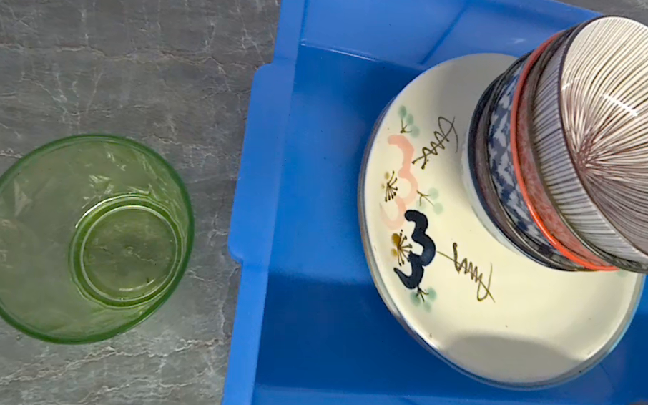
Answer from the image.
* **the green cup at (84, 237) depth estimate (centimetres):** 30.4
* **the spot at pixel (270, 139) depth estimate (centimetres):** 23.4
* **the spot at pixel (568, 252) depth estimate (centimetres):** 22.2
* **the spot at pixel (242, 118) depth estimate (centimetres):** 33.5
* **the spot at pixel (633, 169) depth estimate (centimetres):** 24.8
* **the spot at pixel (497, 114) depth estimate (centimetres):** 23.3
